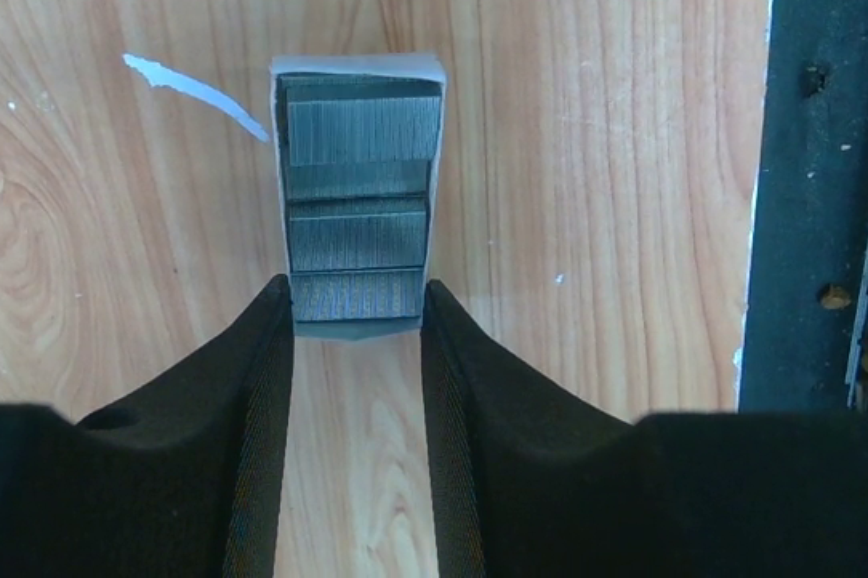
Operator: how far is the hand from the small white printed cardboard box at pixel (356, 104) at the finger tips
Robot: 4.9 cm
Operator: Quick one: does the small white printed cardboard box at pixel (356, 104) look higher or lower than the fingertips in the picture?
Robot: higher
